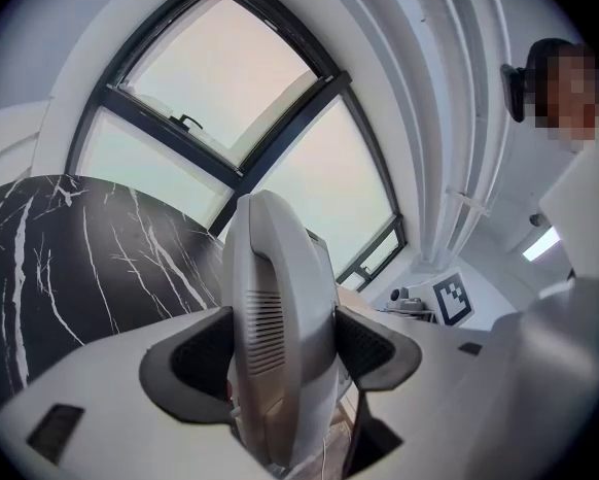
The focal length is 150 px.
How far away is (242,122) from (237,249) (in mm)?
859

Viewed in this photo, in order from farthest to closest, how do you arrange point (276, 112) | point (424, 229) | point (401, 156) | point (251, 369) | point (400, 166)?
point (424, 229)
point (400, 166)
point (401, 156)
point (276, 112)
point (251, 369)

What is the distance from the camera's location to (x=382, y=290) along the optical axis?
2.291 metres

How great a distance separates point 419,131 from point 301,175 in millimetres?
895

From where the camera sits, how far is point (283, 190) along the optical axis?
0.989 m

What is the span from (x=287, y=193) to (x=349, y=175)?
0.543 metres

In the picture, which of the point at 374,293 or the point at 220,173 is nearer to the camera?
the point at 220,173

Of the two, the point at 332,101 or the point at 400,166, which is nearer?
the point at 332,101

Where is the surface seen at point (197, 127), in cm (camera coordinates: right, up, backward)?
(-49.8, 55.5, -56.2)

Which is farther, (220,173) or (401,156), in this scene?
(401,156)

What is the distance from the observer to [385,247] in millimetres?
2188

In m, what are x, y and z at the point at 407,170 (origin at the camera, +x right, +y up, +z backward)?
(0.856, 0.534, -1.037)

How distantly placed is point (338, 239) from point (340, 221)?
21.1 centimetres

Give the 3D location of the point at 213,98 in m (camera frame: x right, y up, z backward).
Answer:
(-0.406, 0.685, -0.517)

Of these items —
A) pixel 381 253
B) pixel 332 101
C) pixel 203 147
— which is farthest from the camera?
pixel 381 253

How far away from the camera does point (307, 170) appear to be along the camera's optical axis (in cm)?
98.4

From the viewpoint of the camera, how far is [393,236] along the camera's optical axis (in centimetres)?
211.5

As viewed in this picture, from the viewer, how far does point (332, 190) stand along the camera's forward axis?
1176mm

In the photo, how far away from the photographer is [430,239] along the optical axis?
204.1 centimetres

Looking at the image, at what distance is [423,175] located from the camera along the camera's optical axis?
109.5 centimetres

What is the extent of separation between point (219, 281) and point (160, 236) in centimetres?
20.6

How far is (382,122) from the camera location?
80.1 cm

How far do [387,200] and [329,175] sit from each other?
90.6 cm
